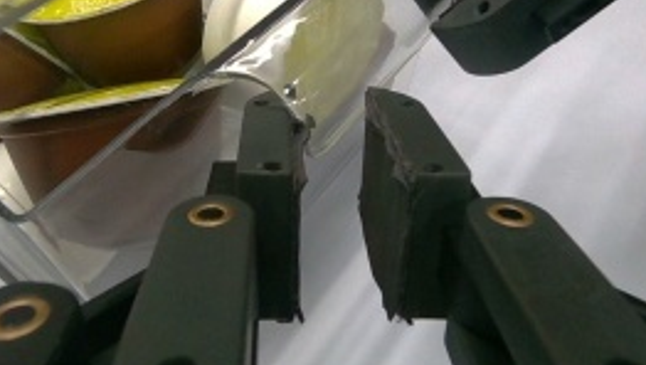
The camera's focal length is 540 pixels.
the spot at (287, 235) range from camera ... 3 inches
distance from camera to the spot at (506, 16) ... 4 inches
camera-to-spot at (225, 13) distance ... 5 inches
camera depth of the spot at (432, 297) ... 3 inches
the spot at (585, 85)/the spot at (122, 200) closer to camera ... the spot at (122, 200)
distance the spot at (225, 13) to the spot at (432, 297) ... 3 inches
camera range to the spot at (410, 309) ... 3 inches
distance from the spot at (122, 200) to the spot at (506, 16) ... 3 inches
